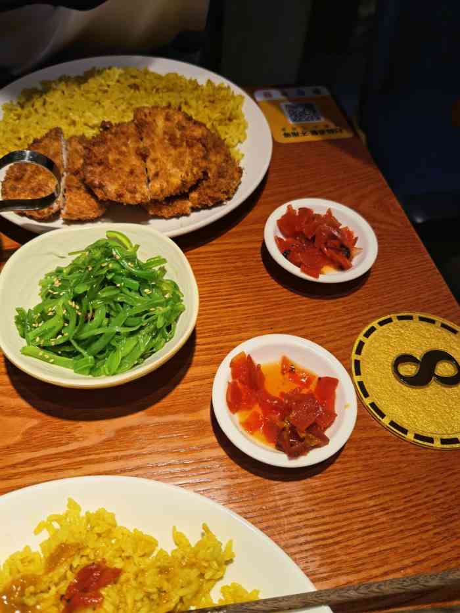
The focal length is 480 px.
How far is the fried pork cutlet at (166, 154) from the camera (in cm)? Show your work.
Opposite edges: (164, 107), (164, 200)
Physical size ≈ 7.7 cm
Size in the image = 200 − 107 = 93 px
Depth = focal length × physical size / size in the image = 480 × 7.7 / 93 = 39.7 cm
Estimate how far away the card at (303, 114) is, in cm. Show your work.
Opposite edges: (253, 93), (353, 135)
Physical size ≈ 11.3 cm
Size in the image = √((353 − 253)² + (135 − 93)²) = 108 px
Depth = focal length × physical size / size in the image = 480 × 11.3 / 108 = 50.2 cm
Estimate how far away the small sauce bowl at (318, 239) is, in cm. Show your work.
Opposite edges: (263, 241), (377, 241)
Physical size ≈ 9.1 cm
Size in the image = 377 − 263 = 114 px
Depth = focal length × physical size / size in the image = 480 × 9.1 / 114 = 38.3 cm
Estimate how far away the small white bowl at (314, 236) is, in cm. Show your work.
Opposite edges: (263, 239), (377, 239)
Physical size ≈ 9.1 cm
Size in the image = 377 − 263 = 114 px
Depth = focal length × physical size / size in the image = 480 × 9.1 / 114 = 38.3 cm
